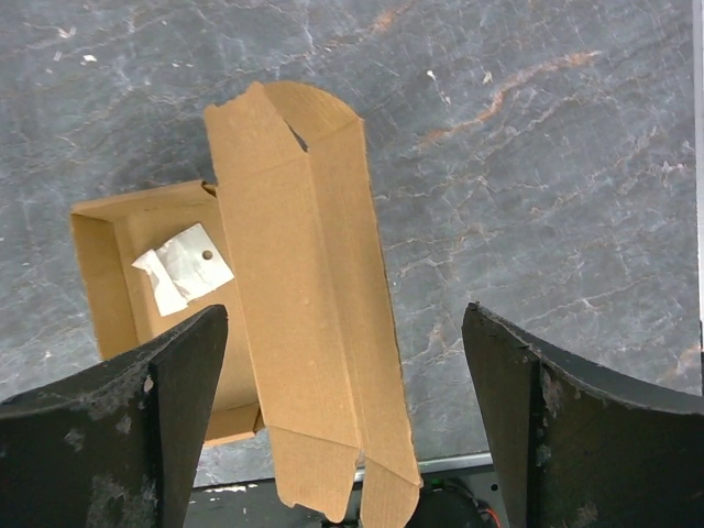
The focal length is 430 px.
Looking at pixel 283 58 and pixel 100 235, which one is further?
pixel 283 58

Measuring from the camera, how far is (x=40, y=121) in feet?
1.072

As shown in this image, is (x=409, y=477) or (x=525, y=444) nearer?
(x=525, y=444)

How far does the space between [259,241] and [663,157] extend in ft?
1.164

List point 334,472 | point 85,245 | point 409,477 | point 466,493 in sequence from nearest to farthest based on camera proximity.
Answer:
point 409,477 → point 334,472 → point 85,245 → point 466,493

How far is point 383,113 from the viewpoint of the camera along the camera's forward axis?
348 millimetres

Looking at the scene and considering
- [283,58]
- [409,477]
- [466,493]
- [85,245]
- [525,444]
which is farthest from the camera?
[466,493]

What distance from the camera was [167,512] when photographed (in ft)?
0.333

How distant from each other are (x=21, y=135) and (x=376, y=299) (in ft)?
1.028

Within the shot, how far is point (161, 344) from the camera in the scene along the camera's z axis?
10.7cm

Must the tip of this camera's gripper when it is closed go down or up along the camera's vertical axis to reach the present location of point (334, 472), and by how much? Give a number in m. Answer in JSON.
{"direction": "down", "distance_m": 0.107}

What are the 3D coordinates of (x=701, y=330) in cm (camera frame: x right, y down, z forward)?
(31.8, 6.0, 38.5)

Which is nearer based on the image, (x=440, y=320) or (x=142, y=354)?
(x=142, y=354)

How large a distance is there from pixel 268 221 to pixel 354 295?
0.079m

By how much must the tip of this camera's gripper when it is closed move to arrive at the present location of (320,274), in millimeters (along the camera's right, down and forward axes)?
(-14, -13, 93)

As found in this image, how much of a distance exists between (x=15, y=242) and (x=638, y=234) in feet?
1.692

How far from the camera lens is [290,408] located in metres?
0.281

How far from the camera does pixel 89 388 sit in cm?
8.1

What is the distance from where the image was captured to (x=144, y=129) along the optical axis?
1.095ft

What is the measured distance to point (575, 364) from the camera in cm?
9.4

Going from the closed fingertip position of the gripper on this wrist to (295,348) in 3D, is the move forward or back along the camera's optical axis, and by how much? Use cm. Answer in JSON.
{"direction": "forward", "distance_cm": 11.8}

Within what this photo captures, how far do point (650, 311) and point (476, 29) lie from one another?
289mm

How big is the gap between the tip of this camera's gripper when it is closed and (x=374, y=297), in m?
0.059

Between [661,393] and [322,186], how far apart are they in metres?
0.179

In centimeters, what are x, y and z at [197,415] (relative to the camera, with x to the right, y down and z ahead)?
(-4.3, 4.3, 12.1)

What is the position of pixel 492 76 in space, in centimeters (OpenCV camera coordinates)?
(11.8, -15.6, 35.4)

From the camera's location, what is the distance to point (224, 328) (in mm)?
150
